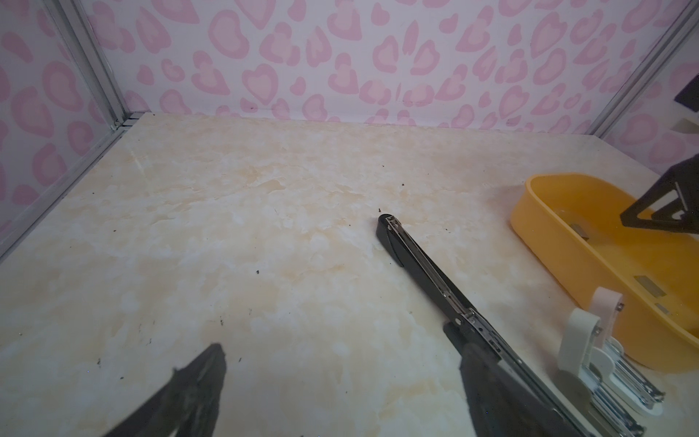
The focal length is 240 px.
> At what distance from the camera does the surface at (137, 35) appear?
Maybe 44.3 cm.
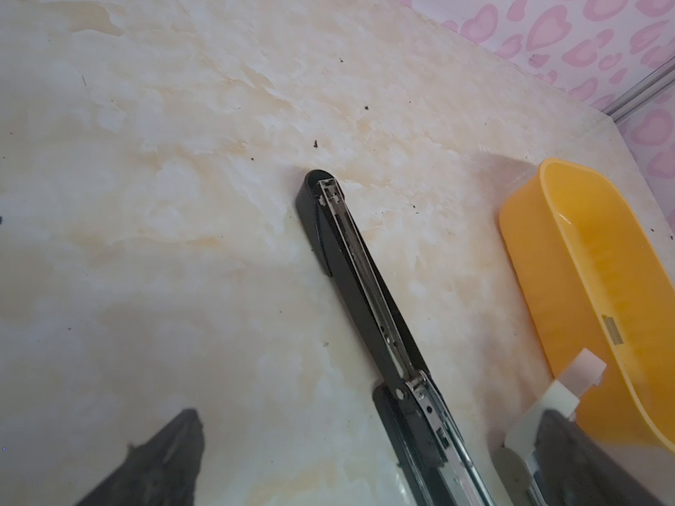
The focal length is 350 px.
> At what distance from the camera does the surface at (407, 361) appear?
Maybe 21.6 cm.
